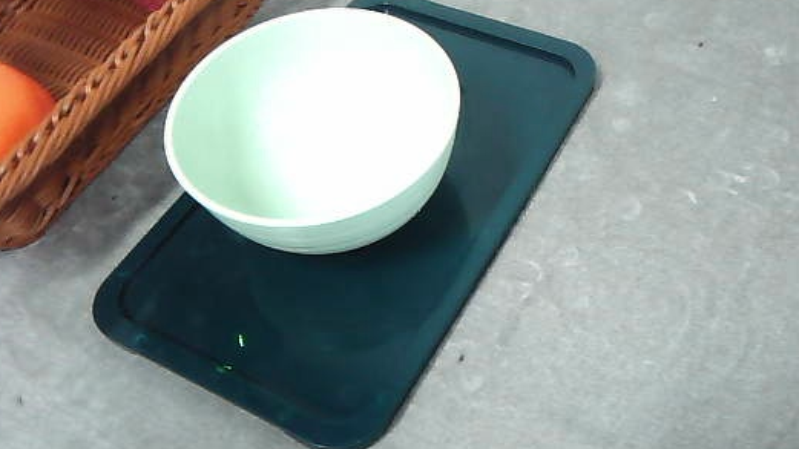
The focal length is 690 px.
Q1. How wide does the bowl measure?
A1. ~0.126 m.

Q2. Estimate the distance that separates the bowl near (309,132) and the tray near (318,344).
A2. ~0.118 m.

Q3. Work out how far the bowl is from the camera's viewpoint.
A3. ~0.362 m.

